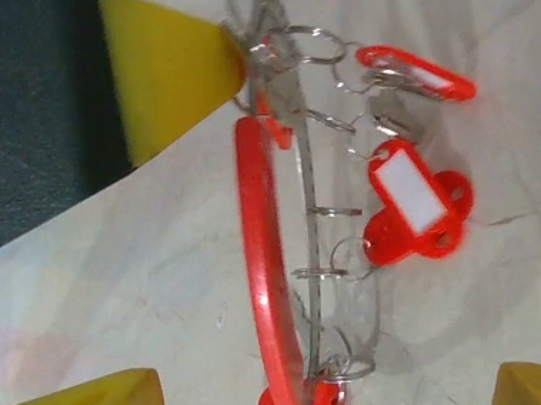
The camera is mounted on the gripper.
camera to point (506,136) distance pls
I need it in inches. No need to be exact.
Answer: 7
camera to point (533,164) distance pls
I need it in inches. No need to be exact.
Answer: 7
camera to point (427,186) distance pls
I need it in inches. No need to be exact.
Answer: 8
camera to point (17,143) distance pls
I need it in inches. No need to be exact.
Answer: 4
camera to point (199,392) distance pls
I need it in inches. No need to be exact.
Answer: 11
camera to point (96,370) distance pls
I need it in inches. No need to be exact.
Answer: 15
